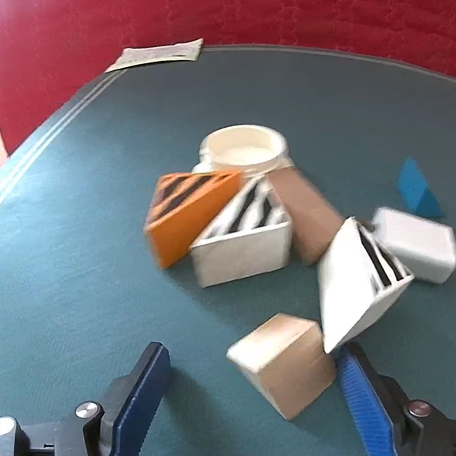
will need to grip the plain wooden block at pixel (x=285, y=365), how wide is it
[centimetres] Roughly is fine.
Close to 3 centimetres.
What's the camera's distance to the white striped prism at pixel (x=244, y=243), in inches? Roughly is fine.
5 inches from the camera.
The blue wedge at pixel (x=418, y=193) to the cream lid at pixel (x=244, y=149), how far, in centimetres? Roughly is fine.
Estimated: 11 centimetres.
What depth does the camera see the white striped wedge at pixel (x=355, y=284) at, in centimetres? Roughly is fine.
It's about 11 centimetres away.
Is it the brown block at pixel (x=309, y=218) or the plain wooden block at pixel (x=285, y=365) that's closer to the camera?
The plain wooden block is closer to the camera.
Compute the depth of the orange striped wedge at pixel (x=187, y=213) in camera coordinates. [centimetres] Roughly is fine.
Around 14 centimetres.
